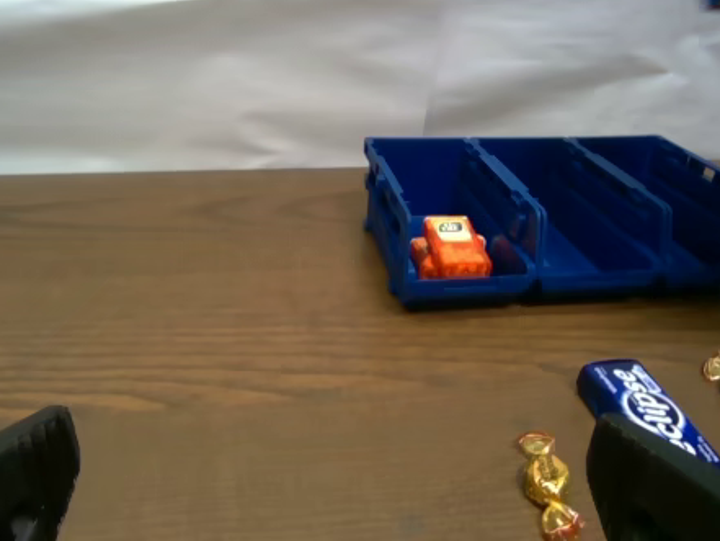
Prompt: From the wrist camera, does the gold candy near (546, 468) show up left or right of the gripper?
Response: right

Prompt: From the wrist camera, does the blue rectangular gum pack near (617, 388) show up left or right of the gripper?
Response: right

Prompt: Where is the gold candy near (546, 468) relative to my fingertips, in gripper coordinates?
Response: right 10.8cm; down 15.0cm; forward 13.0cm

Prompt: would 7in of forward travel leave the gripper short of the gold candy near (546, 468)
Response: no

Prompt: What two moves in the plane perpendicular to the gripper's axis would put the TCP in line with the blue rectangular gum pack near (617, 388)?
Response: right 16.1cm; down 13.5cm

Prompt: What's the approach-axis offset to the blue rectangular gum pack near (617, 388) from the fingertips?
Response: ~17.8cm

